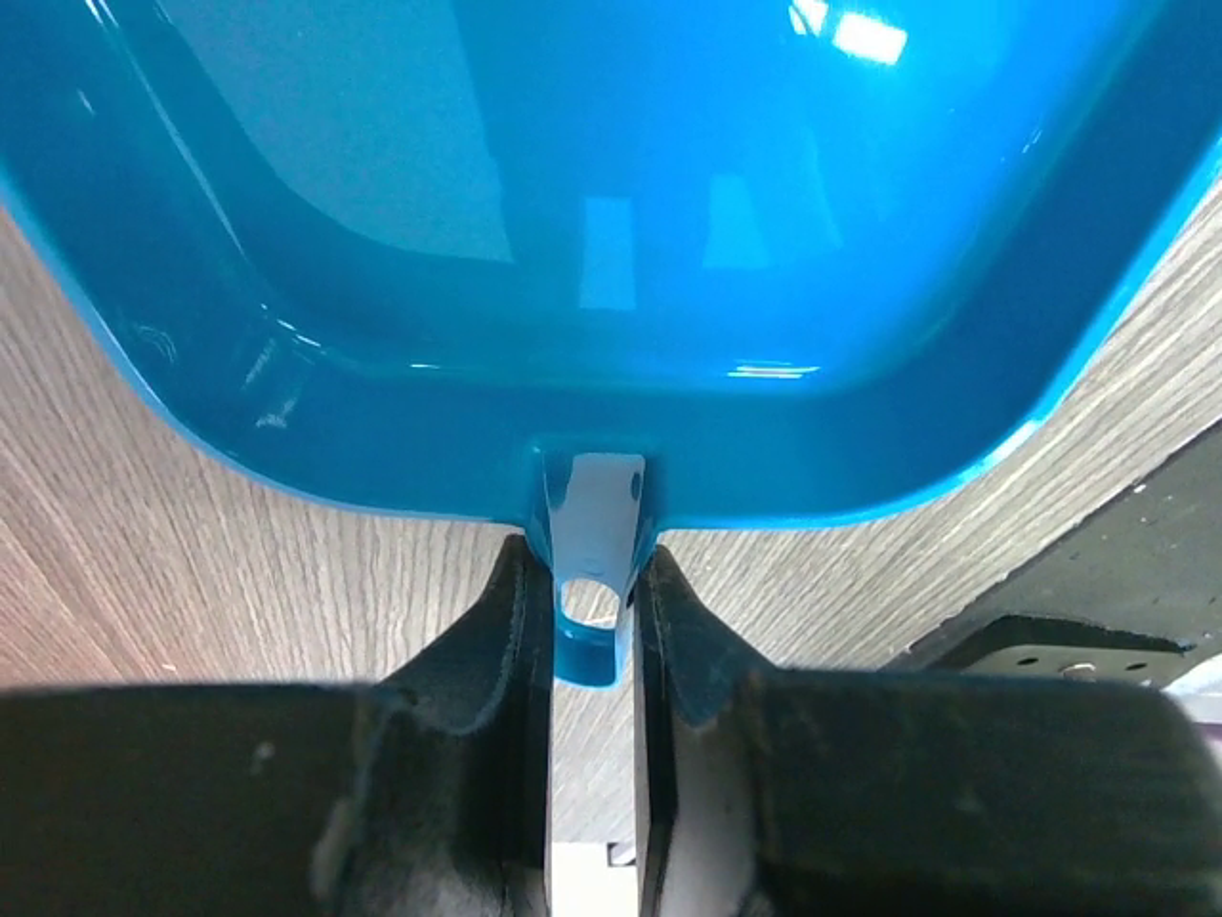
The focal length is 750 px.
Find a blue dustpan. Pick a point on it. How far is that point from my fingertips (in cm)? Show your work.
Where the fingertips would meet: pixel (595, 554), depth ≈ 14.9 cm
Blue dustpan: pixel (596, 276), depth ≈ 10.6 cm
Forward = object depth - fingertip depth = 10.6 - 14.9 = -4.3 cm
Right of the fingertips ≈ 0.1 cm
Down from the fingertips ≈ -4.5 cm
Distance = √(forward² + right² + down²) = √((-4.3)² + 0.1² + (-4.5)²) = 6.2 cm
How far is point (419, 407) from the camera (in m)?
0.116
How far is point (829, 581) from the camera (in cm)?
19.2
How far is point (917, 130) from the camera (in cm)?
9.0
